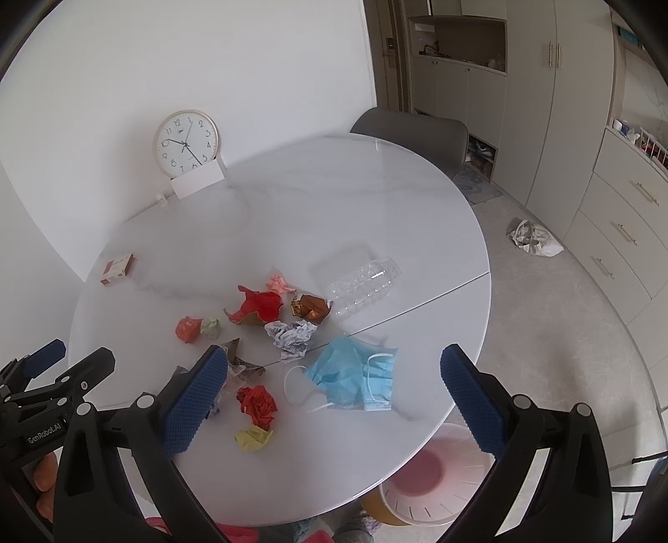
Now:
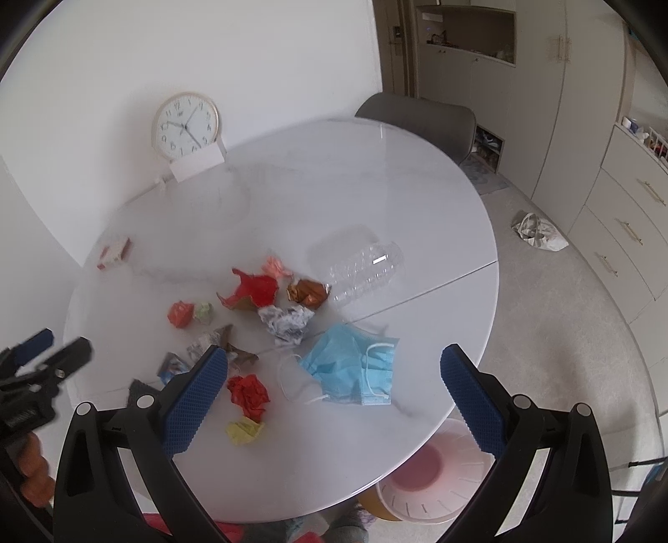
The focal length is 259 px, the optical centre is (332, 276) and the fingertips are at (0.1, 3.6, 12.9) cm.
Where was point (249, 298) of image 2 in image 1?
[255, 314]
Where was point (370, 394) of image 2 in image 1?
[371, 400]
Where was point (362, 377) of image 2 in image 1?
[364, 385]
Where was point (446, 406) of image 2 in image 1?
[445, 407]
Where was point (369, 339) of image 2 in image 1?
[370, 350]
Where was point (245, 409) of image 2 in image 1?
[254, 417]
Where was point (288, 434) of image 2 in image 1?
[295, 440]
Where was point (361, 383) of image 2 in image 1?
[364, 390]
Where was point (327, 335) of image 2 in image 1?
[330, 347]
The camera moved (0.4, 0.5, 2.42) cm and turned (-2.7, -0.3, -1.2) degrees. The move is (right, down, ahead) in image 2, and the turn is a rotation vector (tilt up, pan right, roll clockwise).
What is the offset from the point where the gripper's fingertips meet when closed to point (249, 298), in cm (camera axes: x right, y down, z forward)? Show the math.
In image 1: (255, 314)
Lens distortion: small
With the camera's turn undone = (255, 314) rotated by (2.7, 0.3, 1.2) degrees = (256, 300)
Disparity in x = 256 - 249 = 7 px, too small to triangulate
Estimated depth ≈ 36.1 cm
Right of the camera ≈ -12.2 cm
Down from the camera ≈ 3.2 cm
Offset = (right, down, depth) - fingertips = (-12.2, 3.2, 36.1) - (0.1, 3.6, 12.9) = (-12.3, -0.4, 23.2) cm
If I closed now, would that point be between the fingertips? no
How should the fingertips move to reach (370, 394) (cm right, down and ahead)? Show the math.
In image 1: (371, 400)
Lens distortion: small
With the camera's turn undone = (371, 400) rotated by (2.7, 0.3, 1.2) degrees = (369, 386)
Disparity in y = 386 - 394 = -8 px, too small to triangulate
Estimated depth ≈ 26.5 cm
Right of the camera ≈ 4.2 cm
Down from the camera ≈ 13.1 cm
Offset = (right, down, depth) - fingertips = (4.2, 13.1, 26.5) - (0.1, 3.6, 12.9) = (4.1, 9.5, 13.6) cm
If I closed now, would that point be between the fingertips? no
